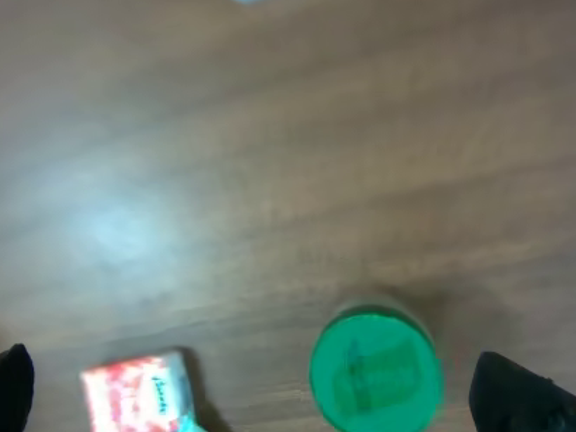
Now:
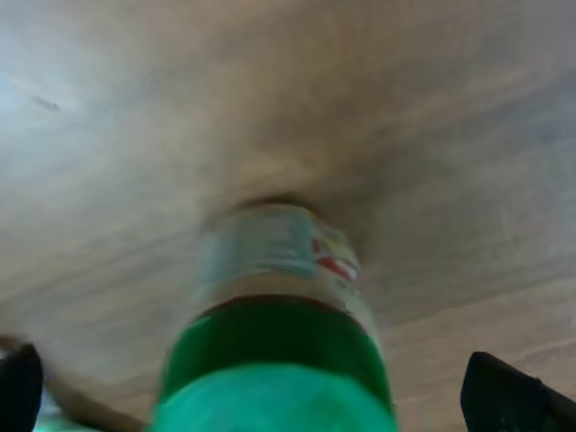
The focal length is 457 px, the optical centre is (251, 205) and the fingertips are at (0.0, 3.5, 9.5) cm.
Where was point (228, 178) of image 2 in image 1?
[361, 272]
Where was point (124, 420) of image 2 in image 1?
out of view
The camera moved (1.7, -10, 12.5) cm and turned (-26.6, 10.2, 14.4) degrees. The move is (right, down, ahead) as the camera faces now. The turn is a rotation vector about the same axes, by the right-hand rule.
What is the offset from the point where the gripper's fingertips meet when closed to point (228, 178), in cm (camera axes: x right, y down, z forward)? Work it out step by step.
Match in image 1: (361, 272)
Lens distortion: small
Without the rotation = (361, 272) rotated by (26.6, -10.2, -14.4) degrees = (266, 37)
Disparity in y = 37 - 178 = -141 px
Pixels from centre = 37 - 205 = -168 px
Depth = (focal length · move down - pixels from centre · move ahead) / disparity = (457 · (-10) - (-168) · 12.5) / (-141) = (-4570 - (-2100)) / (-141) = -2470 / (-141) = 17.5 cm
Right of the camera = (x - centre x) · depth / focal length = (228 - 251) · 17.5 / 457 = -0.9 cm
Down from the camera = (y - centre y) · depth / focal length = (178 - 205) · 17.5 / 457 = -1.0 cm
Offset = (right, down, depth) - fingertips = (-0.9, -1.0, 17.5) - (0.0, 3.5, 9.5) = (-0.9, -4.5, 8.0) cm
Would the fingertips close on that exact spot? no
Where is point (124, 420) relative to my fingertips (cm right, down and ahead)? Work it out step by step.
Match in image 1: out of view, so can't triangulate
Estimated depth ≈ 24.2 cm
Right of the camera = (x - centre x) · depth / focal length = (124 - 251) · 24.2 / 457 = -6.7 cm
Down from the camera = (y - centre y) · depth / focal length = (420 - 205) · 24.2 / 457 = 11.4 cm
Offset = (right, down, depth) - fingertips = (-6.7, 11.4, 24.2) - (0.0, 3.5, 9.5) = (-6.7, 7.9, 14.7) cm
Would the fingertips close on that exact spot? no
